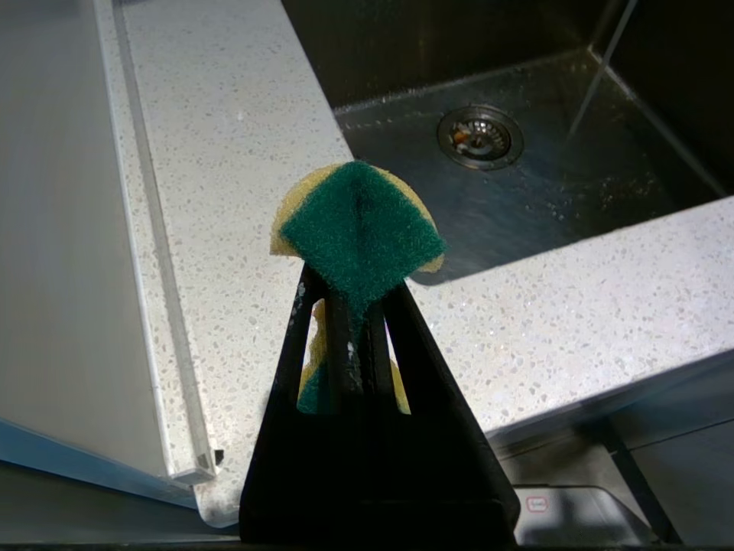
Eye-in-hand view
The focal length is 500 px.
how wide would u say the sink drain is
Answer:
11.6 cm
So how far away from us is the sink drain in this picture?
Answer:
69.9 cm
